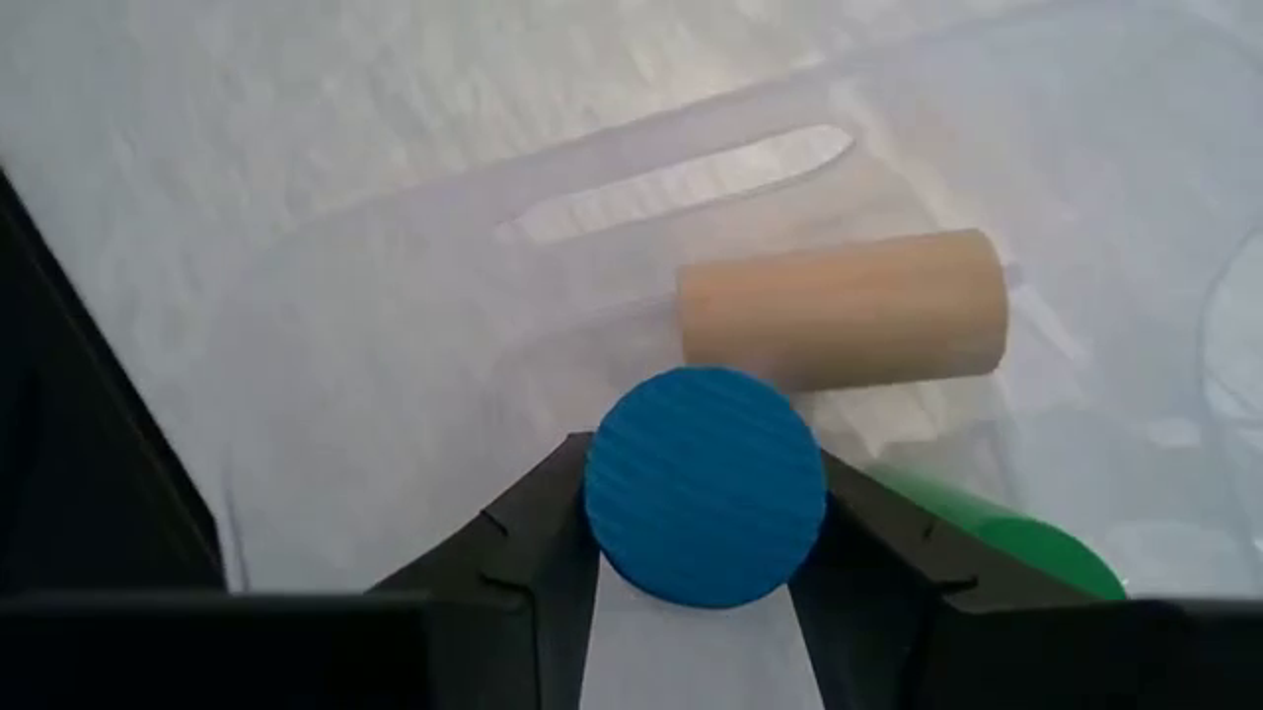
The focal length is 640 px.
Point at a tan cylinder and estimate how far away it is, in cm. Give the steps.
Location: (879, 312)
Edge pixels: (683, 334), (1005, 298)
Apparent span = sqrt((1005 - 683)**2 + (334 - 298)**2) = 324 px
Actual span ~ 6.1 cm
Depth = focal length * actual span / apparent span = 640 * 6.1 / 324 = 12.0 cm
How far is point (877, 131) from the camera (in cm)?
15.6
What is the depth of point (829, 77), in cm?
15.8
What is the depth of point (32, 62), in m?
0.20
